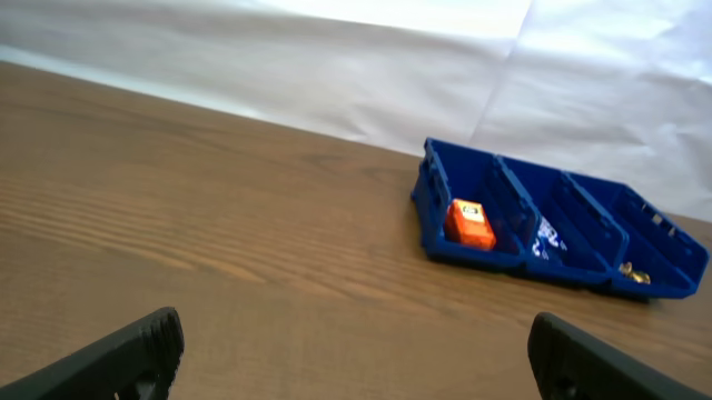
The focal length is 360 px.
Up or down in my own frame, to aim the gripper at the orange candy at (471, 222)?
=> down
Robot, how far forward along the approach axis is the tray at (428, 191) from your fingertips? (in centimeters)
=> approximately 32.0 cm
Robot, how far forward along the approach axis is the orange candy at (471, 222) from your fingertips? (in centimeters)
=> approximately 27.6 cm
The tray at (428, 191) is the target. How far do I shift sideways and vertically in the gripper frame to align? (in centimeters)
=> 7.4 cm to the right and 10.6 cm down
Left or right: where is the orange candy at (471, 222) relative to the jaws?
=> right
